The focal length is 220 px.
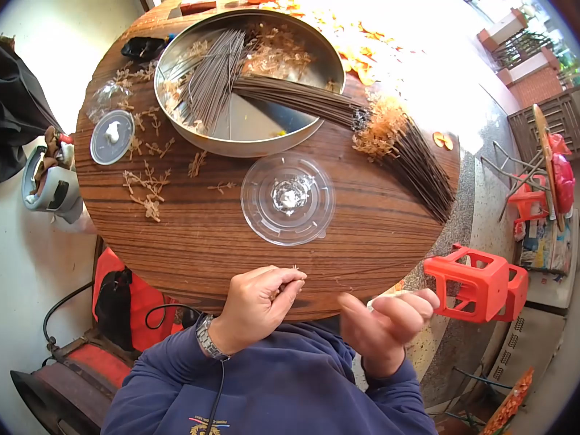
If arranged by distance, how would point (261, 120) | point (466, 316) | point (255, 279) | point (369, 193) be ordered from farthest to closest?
point (466, 316) → point (369, 193) → point (261, 120) → point (255, 279)

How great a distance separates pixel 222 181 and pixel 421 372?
1.800 meters

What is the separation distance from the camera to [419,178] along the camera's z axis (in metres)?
0.362

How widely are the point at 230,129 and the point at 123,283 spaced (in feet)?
1.660

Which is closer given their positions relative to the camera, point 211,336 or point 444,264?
point 211,336

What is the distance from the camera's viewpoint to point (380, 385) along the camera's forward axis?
1.017 ft

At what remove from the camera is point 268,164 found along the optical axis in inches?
12.79

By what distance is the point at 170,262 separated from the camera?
29.7cm

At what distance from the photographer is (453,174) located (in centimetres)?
39.7

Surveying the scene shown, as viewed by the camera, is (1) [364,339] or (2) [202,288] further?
(2) [202,288]

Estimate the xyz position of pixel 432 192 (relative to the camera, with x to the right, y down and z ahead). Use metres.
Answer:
(0.280, -0.051, 0.369)

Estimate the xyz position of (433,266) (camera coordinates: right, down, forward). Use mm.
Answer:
(818, 271, 1045)

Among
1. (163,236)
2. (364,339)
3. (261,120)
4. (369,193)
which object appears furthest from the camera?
(369,193)

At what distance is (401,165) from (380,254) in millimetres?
162

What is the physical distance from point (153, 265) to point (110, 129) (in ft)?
0.834

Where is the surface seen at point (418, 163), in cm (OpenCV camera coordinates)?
(23.7, -10.0, 35.1)

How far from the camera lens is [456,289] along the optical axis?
116.1 centimetres

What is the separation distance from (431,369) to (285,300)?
5.694 feet

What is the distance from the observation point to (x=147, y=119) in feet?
0.945

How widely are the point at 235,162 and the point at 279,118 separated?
105 millimetres

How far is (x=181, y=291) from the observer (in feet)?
0.978

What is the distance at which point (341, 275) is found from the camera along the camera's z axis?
1.128 feet

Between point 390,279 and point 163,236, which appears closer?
point 163,236
